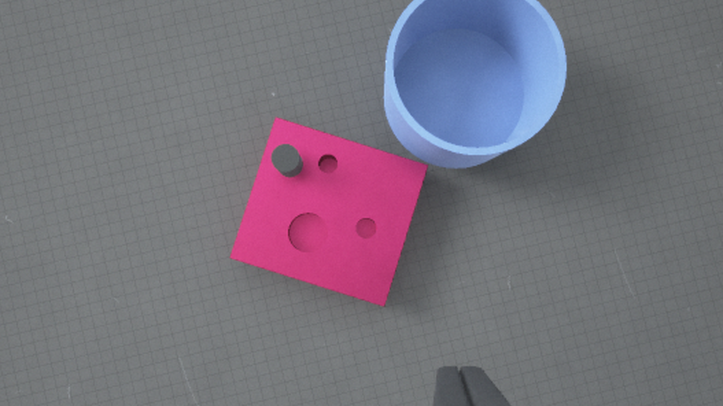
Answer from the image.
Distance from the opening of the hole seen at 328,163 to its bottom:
1.3 cm
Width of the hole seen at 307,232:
2.6 cm
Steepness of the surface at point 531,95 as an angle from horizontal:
87 degrees
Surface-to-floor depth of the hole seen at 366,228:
0.8 cm
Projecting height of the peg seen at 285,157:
2.0 cm
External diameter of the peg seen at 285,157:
1.7 cm
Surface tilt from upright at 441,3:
3 degrees
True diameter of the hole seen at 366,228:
1.3 cm
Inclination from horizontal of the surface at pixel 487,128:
0 degrees
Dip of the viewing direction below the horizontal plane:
84 degrees
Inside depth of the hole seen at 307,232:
0.7 cm
